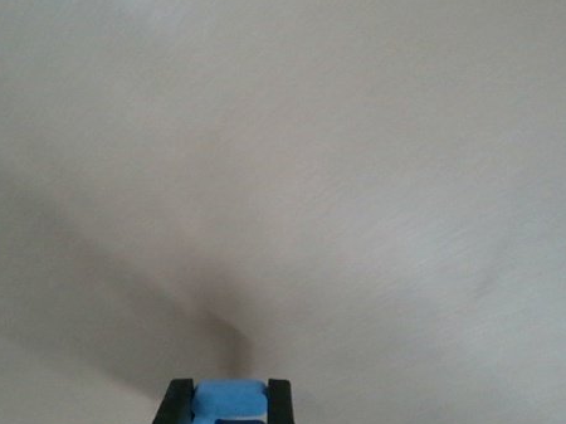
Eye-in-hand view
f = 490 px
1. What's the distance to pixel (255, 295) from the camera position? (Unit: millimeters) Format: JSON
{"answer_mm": 171}
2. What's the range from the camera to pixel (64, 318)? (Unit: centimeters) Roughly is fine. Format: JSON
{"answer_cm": 16}
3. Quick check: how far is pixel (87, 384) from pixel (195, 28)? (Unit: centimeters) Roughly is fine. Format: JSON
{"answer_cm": 13}
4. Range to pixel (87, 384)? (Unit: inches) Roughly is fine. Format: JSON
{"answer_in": 7}
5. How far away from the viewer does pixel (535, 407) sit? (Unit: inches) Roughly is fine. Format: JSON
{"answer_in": 8}
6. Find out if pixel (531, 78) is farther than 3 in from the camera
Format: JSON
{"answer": true}
